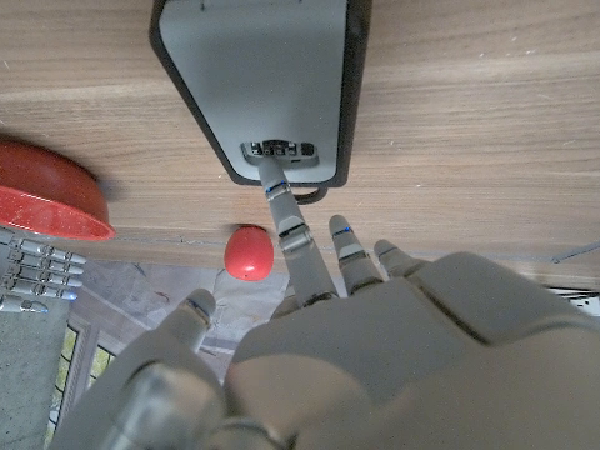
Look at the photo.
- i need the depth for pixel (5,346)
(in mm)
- ~755 mm
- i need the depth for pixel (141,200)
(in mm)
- ~365 mm
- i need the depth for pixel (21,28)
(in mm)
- ~146 mm
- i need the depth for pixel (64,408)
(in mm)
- ~747 mm
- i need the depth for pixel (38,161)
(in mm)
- ~240 mm
